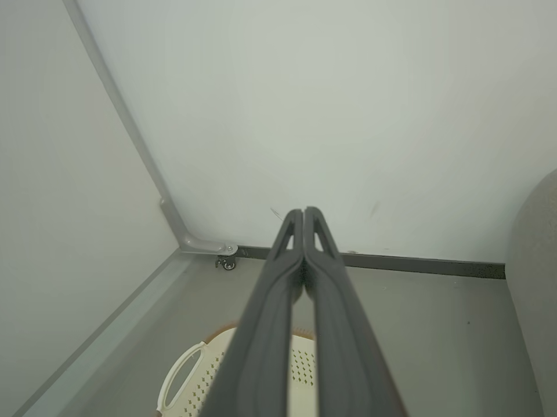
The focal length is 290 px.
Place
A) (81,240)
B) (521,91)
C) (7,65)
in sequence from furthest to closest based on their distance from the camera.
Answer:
1. (81,240)
2. (7,65)
3. (521,91)

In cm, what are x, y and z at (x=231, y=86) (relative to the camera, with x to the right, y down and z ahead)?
(-9.7, -25.4, 60.1)

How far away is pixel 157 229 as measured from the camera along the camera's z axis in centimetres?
83.0

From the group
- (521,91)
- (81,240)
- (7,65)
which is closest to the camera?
(521,91)

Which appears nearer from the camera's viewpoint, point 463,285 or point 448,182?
point 448,182

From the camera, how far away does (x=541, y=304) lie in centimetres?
35.1

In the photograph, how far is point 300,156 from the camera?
63.3cm

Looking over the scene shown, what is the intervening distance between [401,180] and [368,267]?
0.860 ft

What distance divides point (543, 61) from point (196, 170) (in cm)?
72.0

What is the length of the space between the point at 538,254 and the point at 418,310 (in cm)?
28.4

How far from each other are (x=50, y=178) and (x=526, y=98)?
34.34 inches

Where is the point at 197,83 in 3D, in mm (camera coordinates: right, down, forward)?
(-175, -272, 630)

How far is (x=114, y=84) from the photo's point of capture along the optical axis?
0.708 m

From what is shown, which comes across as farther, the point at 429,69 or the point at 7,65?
the point at 7,65

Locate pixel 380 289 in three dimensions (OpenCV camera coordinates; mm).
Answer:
(240, 191, 674)

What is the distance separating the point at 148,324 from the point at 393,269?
650 mm

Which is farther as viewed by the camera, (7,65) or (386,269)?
(386,269)

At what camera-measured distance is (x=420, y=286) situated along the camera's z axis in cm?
65.3

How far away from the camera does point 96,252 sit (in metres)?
0.682

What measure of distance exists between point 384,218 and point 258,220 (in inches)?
13.02

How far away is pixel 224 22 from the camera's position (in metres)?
0.535

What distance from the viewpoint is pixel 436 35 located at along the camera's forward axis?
0.421 meters

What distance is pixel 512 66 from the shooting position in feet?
1.325
